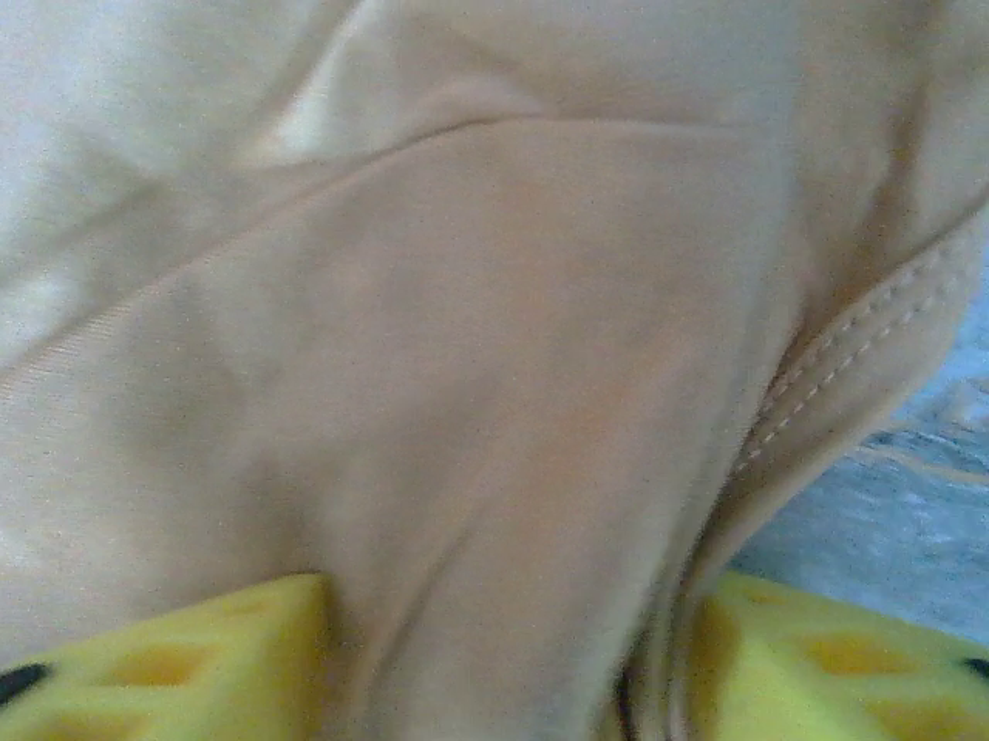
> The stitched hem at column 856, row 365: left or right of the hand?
right
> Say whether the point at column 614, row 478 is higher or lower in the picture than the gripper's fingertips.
higher
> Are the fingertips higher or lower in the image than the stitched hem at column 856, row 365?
lower
